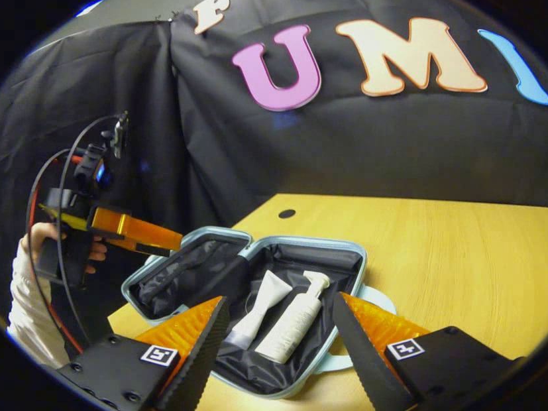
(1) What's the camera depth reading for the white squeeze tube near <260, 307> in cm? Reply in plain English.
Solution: I'd estimate 32.2 centimetres.
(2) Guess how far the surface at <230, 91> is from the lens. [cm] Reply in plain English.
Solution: About 72.2 centimetres from the camera.
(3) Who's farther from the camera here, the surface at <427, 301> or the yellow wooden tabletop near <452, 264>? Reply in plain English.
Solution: The yellow wooden tabletop near <452, 264> is deeper.
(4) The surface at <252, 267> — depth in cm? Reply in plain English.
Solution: Its depth is about 40.3 centimetres.
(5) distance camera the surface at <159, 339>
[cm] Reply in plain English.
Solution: Roughly 7.5 centimetres from the viewpoint.
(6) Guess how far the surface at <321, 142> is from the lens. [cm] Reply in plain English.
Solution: Somewhere near 65.2 centimetres.
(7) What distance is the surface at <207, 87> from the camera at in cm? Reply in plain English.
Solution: Maybe 76.1 centimetres.
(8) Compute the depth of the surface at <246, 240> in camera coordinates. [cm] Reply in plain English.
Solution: 50.8 centimetres, roughly.
